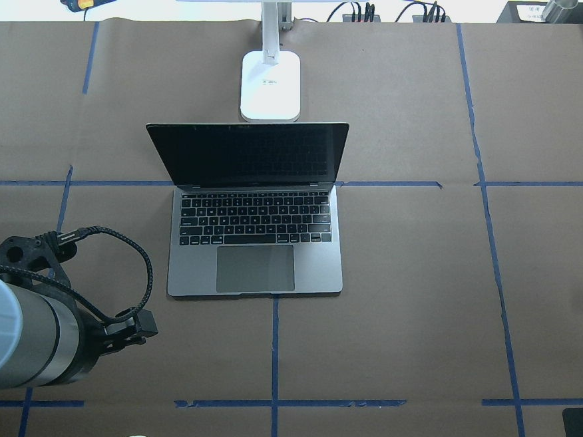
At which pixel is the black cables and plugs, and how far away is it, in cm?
(432, 13), 113.5 cm
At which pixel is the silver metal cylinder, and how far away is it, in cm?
(554, 9), 107.6 cm
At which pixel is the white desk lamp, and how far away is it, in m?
(270, 77), 0.960 m
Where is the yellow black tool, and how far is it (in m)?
(76, 6), 1.191 m
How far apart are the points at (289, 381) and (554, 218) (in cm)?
58.2
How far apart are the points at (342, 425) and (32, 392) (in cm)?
50.6
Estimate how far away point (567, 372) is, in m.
0.78
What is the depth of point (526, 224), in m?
0.87
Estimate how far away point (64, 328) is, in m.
0.37
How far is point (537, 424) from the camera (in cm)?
75.1
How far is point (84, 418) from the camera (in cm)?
74.2
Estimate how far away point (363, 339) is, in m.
0.79
